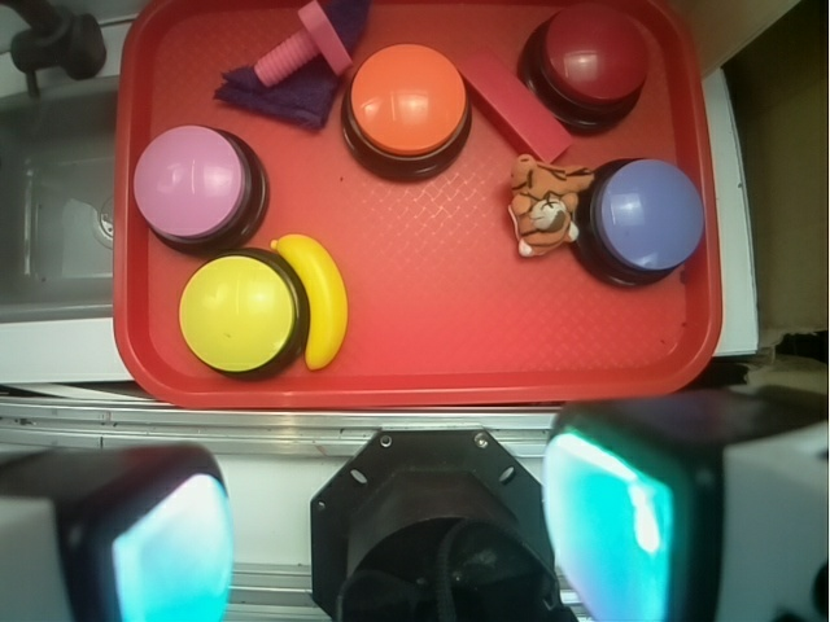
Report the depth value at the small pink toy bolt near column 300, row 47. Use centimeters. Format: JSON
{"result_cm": 26}
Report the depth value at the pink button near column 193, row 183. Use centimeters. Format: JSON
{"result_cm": 26}
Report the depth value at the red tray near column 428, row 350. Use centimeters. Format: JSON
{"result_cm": 29}
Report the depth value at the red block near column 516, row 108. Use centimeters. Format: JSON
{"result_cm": 28}
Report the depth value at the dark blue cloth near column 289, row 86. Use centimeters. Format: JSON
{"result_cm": 28}
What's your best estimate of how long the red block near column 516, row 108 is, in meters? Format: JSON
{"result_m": 0.09}
